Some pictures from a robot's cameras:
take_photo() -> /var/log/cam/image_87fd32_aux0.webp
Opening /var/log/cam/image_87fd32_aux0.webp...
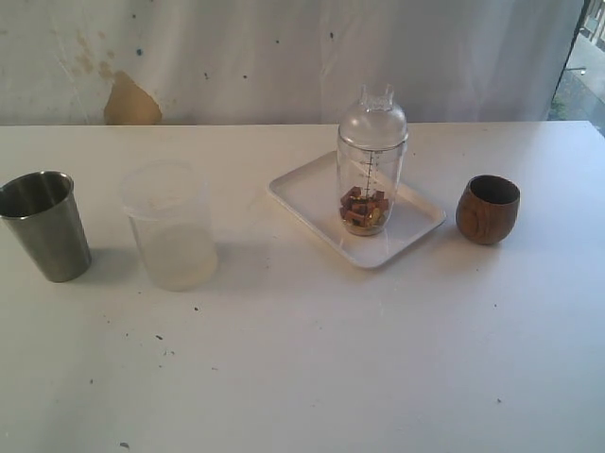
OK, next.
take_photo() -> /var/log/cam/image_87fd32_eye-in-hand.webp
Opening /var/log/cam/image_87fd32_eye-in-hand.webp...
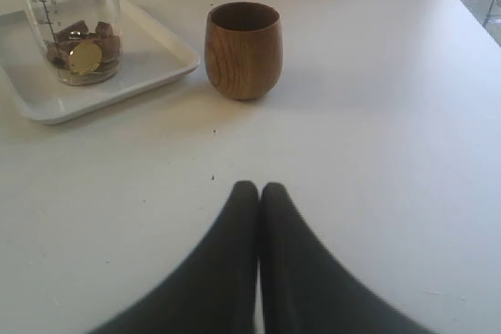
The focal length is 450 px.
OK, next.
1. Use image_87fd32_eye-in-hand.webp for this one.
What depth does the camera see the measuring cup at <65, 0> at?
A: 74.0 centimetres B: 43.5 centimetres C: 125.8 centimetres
B
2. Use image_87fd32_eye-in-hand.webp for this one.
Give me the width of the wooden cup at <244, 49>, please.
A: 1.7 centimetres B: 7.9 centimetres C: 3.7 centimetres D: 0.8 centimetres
B
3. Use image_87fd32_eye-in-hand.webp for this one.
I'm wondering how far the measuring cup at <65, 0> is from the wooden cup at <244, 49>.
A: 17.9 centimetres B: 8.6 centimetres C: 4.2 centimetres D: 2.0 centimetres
A
